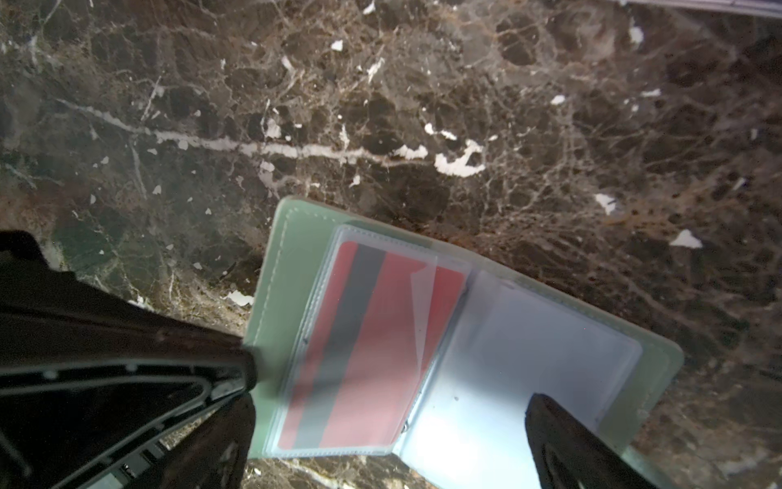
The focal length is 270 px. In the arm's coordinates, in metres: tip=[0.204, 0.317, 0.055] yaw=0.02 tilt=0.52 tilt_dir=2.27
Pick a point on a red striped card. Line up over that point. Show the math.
Red striped card: pixel (372, 338)
Going straight down, the gripper lands at: (402, 380)
Error right in the image ≈ -0.009 m
Error up in the image ≈ 0.019 m
Image right, in the arm's axes = (cos(yaw), sin(yaw)) = (cos(0.02), sin(0.02)) = (1.000, 0.020)
Image up, in the arm's axes = (-sin(yaw), cos(yaw)) = (-0.020, 1.000)
Move = error right * image right + error up * image up = -0.009 * (1.000, 0.020) + 0.019 * (-0.020, 1.000) = (-0.009, 0.019) m
Goal = tip + move = (0.204, 0.317) + (-0.009, 0.019) = (0.195, 0.336) m
Distance to move = sqrt((-0.009)^2 + 0.019^2) = 0.021 m
Already lined up (within 0.02 m)? 0.021 >= 0.02, so no
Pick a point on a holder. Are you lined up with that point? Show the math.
Holder: pixel (291, 263)
Going straight down, the gripper lands at: (402, 380)
Error right in the image ≈ -0.027 m
Error up in the image ≈ 0.048 m
Image right, in the arm's axes = (cos(yaw), sin(yaw)) = (cos(0.02), sin(0.02)) = (1.000, 0.020)
Image up, in the arm's axes = (-sin(yaw), cos(yaw)) = (-0.020, 1.000)
Move = error right * image right + error up * image up = -0.027 * (1.000, 0.020) + 0.048 * (-0.020, 1.000) = (-0.028, 0.047) m
Goal = tip + move = (0.204, 0.317) + (-0.028, 0.047) = (0.176, 0.364) m
Distance to move = sqrt((-0.028)^2 + 0.047^2) = 0.055 m
Lined up (within 0.02 m)? 0.055 >= 0.02, so no
